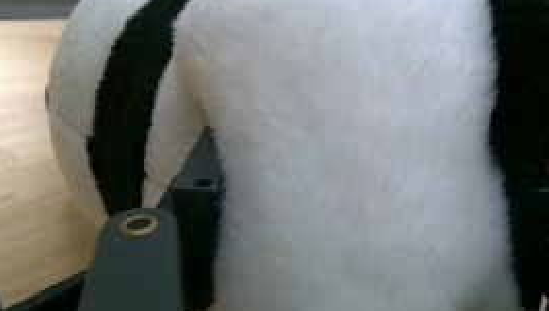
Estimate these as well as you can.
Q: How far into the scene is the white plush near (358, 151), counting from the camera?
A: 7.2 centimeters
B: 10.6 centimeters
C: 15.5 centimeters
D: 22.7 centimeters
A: A
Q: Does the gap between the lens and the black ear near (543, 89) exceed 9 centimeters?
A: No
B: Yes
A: A
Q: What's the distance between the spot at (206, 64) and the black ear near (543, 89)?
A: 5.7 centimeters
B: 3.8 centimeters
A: A
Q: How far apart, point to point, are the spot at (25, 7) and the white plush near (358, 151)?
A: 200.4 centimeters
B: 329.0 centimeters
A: A
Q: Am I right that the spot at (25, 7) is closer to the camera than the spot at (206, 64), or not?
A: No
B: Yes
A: A
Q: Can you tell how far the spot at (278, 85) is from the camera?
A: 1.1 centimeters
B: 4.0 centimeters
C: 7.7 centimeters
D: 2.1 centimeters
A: C
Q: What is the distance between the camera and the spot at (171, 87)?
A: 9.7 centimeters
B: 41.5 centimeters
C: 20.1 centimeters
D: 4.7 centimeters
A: A
